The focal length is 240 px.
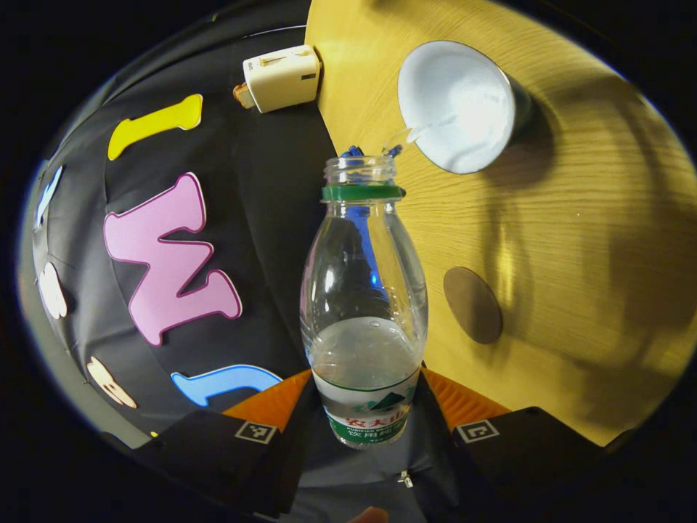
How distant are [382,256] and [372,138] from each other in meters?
0.280

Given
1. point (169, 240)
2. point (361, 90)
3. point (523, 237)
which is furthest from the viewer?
point (169, 240)

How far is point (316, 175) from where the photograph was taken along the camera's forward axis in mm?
448

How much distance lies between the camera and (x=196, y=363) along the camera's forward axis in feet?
1.375

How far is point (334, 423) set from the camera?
0.112 metres

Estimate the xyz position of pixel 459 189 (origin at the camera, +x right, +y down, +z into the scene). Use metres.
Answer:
(0.093, -0.070, 0.171)

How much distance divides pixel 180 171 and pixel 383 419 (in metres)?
0.572

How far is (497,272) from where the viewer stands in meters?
0.158

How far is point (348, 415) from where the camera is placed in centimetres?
9.9

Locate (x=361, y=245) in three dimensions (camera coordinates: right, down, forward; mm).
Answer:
(5, -7, 89)

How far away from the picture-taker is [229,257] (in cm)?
43.4

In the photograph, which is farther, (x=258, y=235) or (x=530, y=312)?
(x=258, y=235)

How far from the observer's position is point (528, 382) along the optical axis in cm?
13.8

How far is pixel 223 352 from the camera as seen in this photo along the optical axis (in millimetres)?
436

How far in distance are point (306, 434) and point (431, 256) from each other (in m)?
0.239

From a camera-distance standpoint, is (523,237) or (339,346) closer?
(339,346)

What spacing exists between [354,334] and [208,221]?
0.450 meters

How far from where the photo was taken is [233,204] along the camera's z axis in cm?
42.2

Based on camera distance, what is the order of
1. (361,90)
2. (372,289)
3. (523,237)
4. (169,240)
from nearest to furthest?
(372,289)
(523,237)
(361,90)
(169,240)

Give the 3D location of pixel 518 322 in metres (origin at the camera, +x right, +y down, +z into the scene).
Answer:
(0.137, 0.056, 0.147)

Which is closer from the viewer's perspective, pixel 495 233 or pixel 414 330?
pixel 414 330

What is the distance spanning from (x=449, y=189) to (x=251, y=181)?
1.264 ft

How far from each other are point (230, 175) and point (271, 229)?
0.160m
